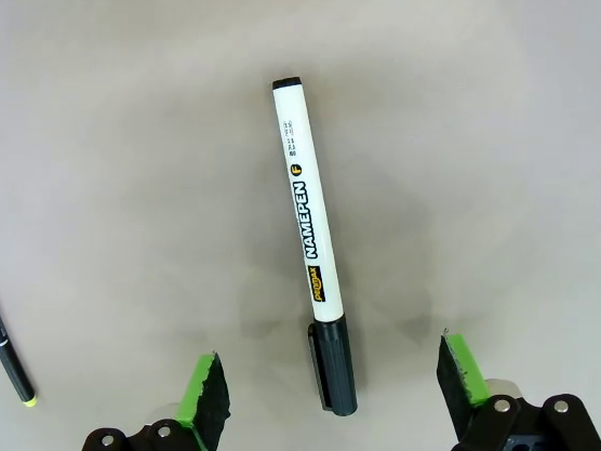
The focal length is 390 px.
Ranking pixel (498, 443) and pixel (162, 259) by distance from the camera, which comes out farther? Pixel (162, 259).
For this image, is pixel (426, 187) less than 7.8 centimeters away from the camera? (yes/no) No.
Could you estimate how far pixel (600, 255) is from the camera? Roughly 13.8 centimeters.
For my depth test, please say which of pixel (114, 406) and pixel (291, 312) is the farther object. Pixel (114, 406).
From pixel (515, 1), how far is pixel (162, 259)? Roughly 17.1 centimeters.
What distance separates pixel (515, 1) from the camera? Roughly 11.2 centimeters.
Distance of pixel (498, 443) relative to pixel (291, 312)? Roughly 9.6 centimeters.
